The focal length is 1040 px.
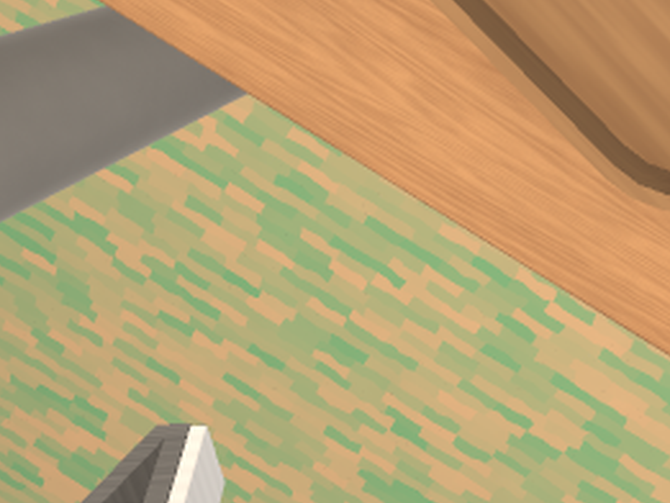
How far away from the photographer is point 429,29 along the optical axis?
1.182 ft

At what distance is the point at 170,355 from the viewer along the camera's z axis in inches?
66.32

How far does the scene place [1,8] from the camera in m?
1.556

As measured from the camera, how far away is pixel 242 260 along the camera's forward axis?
1562 mm

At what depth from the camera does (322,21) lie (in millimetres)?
376

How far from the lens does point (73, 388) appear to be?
1.790m

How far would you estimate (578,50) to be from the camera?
1.109 ft
